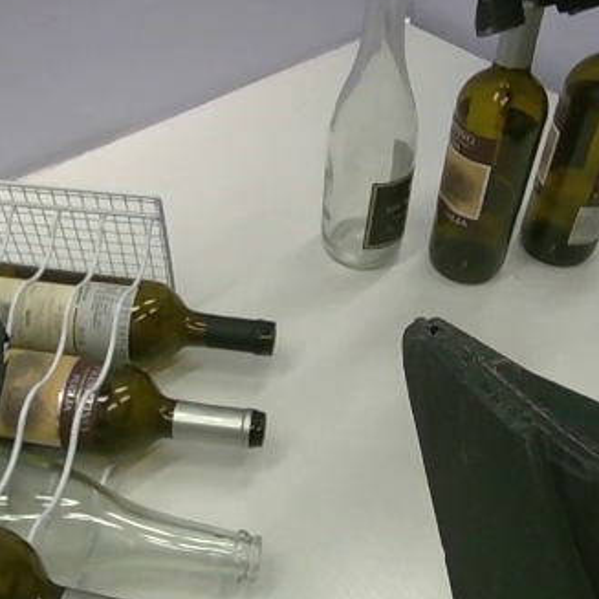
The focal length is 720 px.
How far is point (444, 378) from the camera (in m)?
0.124
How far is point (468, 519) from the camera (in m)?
0.113
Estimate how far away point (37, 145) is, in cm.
84.9
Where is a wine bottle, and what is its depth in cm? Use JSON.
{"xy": [156, 325], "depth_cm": 59.2}
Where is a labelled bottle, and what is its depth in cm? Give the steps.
Position in the image: (499, 119)
Endpoints: (451, 131), (535, 152)
Apparent span = sqrt((535 - 451)**2 + (152 - 131)**2) = 87 px
True span ~ 7.0 cm
Depth = focal length * true span / apparent span = 720 * 7.0 / 87 = 57.9 cm
